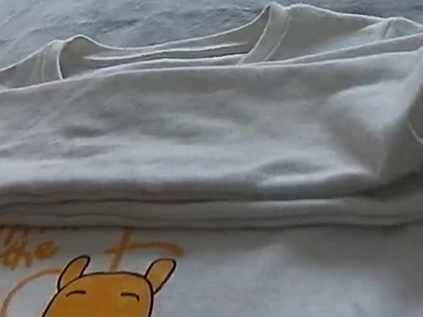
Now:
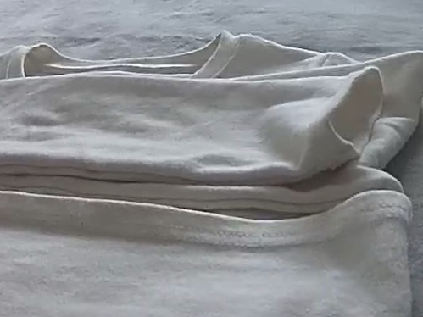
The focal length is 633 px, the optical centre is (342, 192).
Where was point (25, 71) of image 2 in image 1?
[62, 71]
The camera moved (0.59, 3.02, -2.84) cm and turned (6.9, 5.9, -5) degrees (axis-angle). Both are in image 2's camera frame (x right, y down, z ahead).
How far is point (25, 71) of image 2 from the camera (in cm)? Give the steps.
In image 1: (62, 71)
Lens distortion: too large to triangulate
Estimated depth: about 37.6 cm
